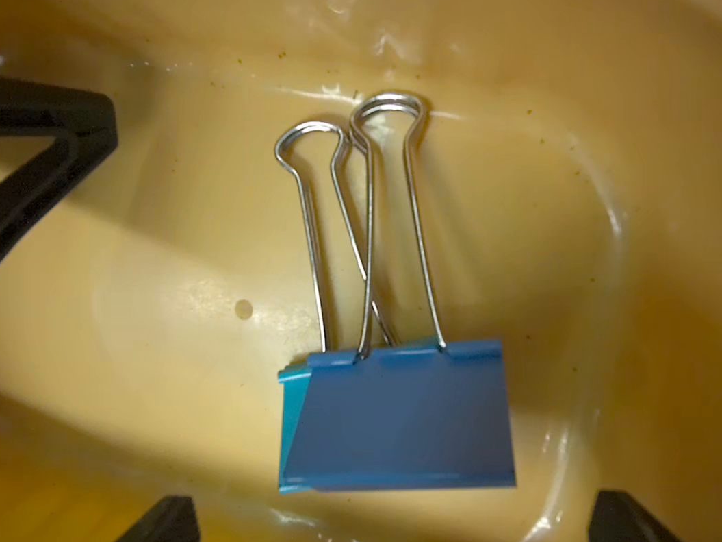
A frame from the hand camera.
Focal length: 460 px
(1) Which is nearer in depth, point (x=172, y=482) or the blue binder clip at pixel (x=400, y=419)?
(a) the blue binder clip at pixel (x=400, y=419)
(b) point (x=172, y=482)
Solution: (a)
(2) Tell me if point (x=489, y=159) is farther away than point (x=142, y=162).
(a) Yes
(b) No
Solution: (b)
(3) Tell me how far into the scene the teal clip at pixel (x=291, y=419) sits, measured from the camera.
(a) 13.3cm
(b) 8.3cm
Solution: (a)
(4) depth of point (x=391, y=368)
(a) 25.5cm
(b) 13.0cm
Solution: (b)
